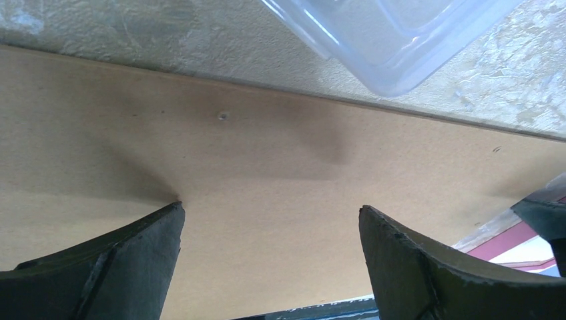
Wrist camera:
Question: Relative to my gripper, is the plain brown backing board located at (119, 143) on the left or the right?
Answer: Left.

Question: Work out how far the plain brown backing board located at (119, 143) is from the camera's viewpoint.
Answer: 11.4cm.

